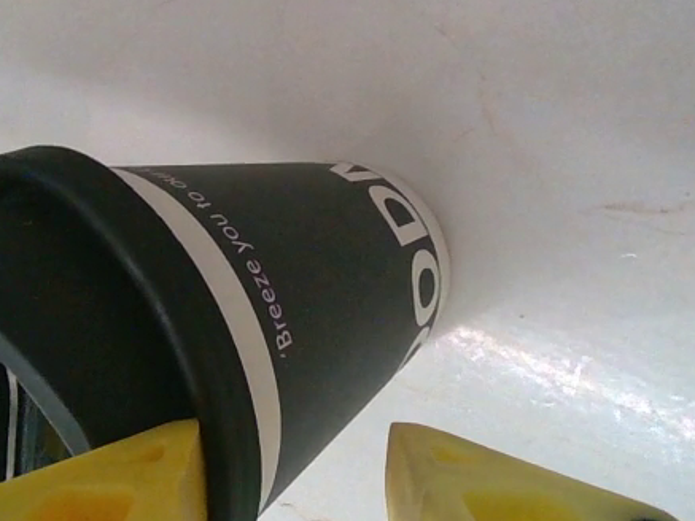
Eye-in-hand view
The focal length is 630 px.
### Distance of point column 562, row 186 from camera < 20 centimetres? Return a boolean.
True

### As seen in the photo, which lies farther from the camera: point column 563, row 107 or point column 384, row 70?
Point column 384, row 70

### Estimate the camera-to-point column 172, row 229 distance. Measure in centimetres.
9.6 centimetres

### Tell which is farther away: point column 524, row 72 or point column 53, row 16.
Point column 53, row 16

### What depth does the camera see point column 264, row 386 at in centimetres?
9.7 centimetres

